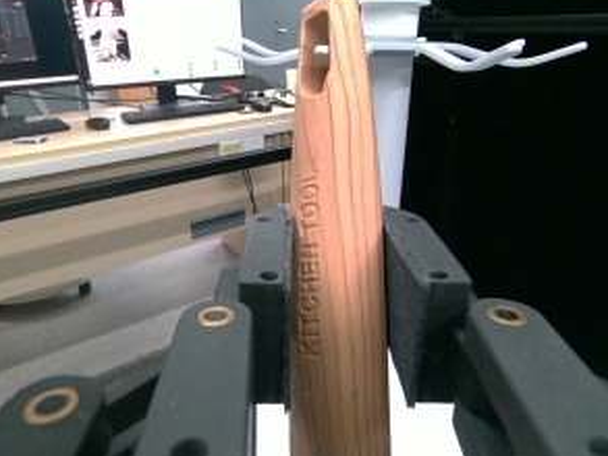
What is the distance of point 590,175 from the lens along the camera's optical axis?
1.092 m

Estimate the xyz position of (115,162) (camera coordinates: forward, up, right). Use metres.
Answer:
(1.386, 0.205, -0.593)

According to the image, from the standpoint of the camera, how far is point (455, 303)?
0.075 metres

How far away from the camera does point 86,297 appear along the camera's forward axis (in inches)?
77.53

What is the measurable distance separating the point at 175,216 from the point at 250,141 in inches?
15.07

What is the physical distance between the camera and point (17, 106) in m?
1.834

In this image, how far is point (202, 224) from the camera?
1682 millimetres

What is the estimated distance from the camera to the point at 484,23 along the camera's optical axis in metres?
1.178

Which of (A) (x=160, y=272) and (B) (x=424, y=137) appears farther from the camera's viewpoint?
(A) (x=160, y=272)

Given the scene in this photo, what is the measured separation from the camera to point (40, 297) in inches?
73.27

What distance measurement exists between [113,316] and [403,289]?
1978 mm

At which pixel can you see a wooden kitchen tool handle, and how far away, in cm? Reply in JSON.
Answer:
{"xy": [335, 229], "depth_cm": 9.2}

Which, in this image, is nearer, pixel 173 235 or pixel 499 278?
pixel 499 278

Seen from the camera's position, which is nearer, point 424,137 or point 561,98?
point 561,98

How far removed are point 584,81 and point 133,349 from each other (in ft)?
5.311

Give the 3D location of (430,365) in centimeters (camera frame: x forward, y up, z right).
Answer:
(8.0, -2.4, 2.2)

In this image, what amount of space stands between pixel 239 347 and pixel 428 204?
151.0 centimetres

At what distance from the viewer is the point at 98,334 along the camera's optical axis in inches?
68.49
